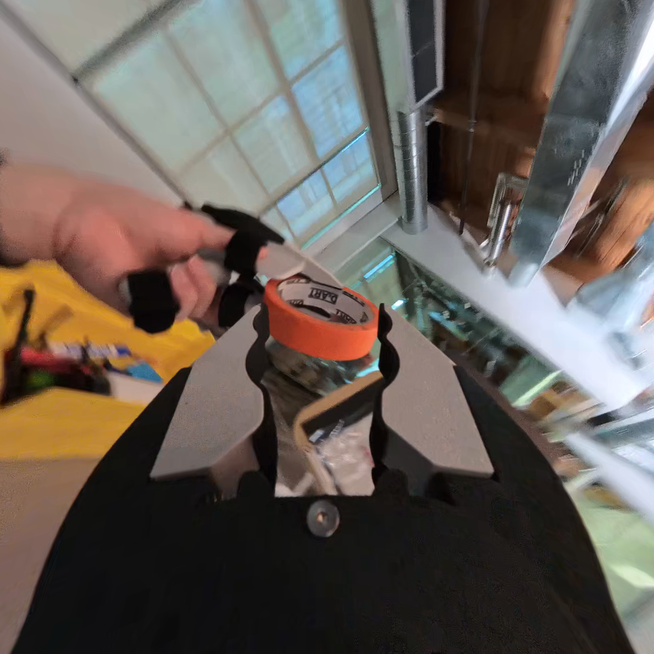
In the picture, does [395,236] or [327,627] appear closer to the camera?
[327,627]

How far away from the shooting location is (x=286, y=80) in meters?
2.402

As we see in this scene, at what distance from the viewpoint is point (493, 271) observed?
9.330ft

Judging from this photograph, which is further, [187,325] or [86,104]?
[86,104]

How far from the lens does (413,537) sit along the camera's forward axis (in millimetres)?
47

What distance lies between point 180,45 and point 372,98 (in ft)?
5.859

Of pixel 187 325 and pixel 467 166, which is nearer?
pixel 187 325

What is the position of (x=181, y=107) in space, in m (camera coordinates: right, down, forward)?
(-1.134, -1.716, 2.142)

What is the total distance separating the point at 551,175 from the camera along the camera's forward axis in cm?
175.0

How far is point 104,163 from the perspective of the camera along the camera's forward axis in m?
2.059

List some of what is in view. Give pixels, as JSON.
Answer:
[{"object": "window", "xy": [230, 124]}]

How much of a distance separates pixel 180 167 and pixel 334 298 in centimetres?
283.5

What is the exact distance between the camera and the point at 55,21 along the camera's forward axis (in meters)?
1.607

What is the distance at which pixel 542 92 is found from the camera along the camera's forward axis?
6.918 feet

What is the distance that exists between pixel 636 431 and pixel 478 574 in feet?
11.333

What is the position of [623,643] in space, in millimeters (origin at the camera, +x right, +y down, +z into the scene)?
(43, 46, 40)

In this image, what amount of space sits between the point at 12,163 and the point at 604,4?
2.029 metres

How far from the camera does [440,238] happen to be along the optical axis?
336.5 cm
